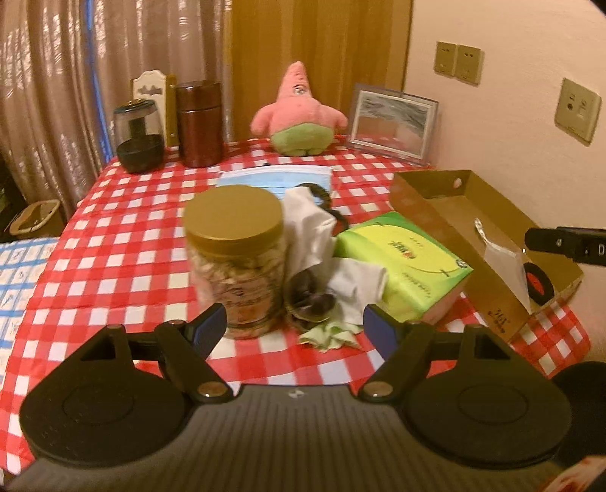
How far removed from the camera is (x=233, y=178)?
1.343 ft

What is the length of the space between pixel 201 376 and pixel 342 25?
80.2cm

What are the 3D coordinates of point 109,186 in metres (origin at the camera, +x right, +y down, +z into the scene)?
(-0.418, -0.121, 0.528)

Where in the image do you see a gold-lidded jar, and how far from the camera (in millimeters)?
[237, 257], 223 millimeters

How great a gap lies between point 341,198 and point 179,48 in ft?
4.306

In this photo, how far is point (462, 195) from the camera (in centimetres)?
53.4

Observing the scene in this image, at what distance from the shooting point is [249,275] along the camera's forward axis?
0.236 metres

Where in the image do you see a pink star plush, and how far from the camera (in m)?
(299, 114), 0.580 m

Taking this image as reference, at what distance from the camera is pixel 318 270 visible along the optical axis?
0.294 meters

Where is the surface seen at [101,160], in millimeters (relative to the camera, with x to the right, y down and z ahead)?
(-1167, -475, 1361)

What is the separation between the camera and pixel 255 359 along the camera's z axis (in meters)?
0.267

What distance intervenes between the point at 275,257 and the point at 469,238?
1.199 ft

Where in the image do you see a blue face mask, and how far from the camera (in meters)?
(273, 176), 0.387 meters

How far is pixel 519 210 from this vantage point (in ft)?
1.295

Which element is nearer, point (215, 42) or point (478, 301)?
point (478, 301)

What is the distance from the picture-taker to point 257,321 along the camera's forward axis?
27.7 cm

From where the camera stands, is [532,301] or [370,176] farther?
[370,176]

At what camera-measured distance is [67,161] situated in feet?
4.303

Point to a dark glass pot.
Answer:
(138, 136)

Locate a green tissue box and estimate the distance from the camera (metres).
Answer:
[405, 261], 0.261 metres

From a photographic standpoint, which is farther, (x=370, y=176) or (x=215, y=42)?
(x=215, y=42)

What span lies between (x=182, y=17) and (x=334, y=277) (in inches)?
59.37

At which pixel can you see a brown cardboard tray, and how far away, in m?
(447, 197), 0.525 m
